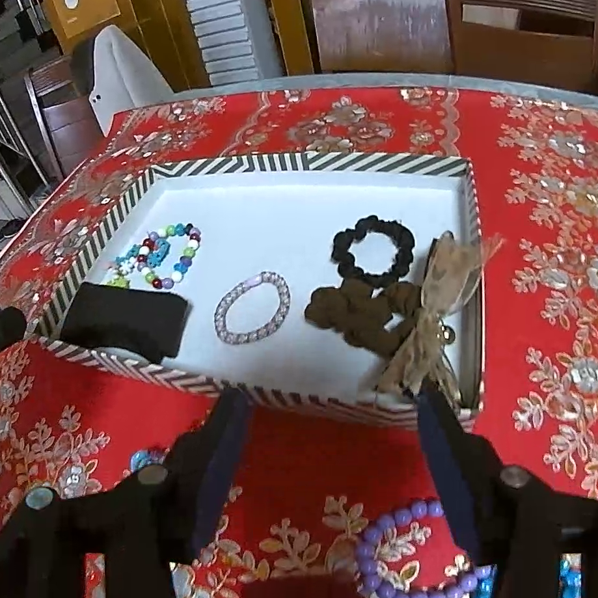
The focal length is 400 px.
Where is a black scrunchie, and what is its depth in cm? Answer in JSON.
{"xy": [395, 231], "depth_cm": 30.6}
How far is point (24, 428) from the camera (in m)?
0.25
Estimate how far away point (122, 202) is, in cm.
36.2
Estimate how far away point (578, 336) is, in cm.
23.7
